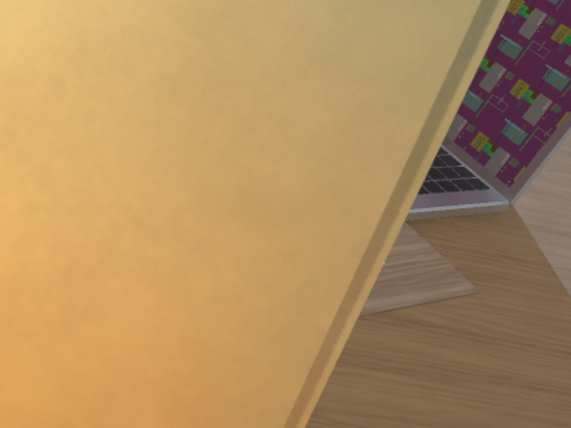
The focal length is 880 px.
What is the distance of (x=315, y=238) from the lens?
0.826ft

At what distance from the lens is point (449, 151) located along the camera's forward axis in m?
0.84

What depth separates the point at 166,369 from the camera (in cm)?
27.8

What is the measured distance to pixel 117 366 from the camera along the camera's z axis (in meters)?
0.28

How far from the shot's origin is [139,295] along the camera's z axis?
262mm
